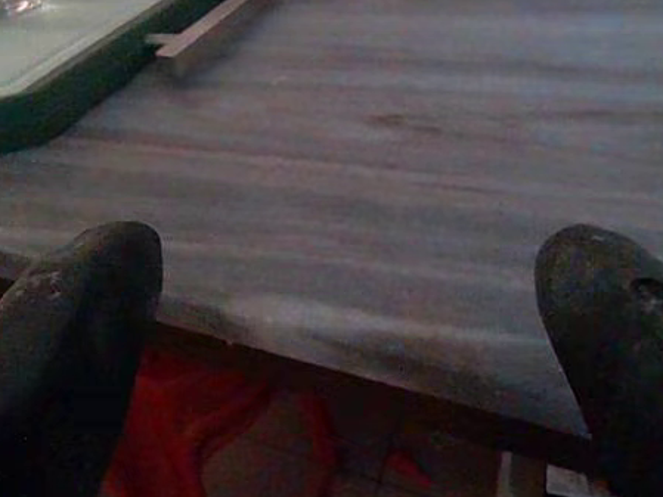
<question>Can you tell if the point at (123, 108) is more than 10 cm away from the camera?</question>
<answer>Yes.</answer>
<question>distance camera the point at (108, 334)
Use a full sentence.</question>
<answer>As far as I can tell, the point at (108, 334) is 7.7 cm from the camera.</answer>
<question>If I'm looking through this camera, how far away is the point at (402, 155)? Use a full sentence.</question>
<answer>Looking through the camera, the point at (402, 155) is about 20.6 cm away.</answer>
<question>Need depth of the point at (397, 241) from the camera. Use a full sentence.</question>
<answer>Along the camera's viewing axis, the point at (397, 241) is 17.4 cm out.</answer>
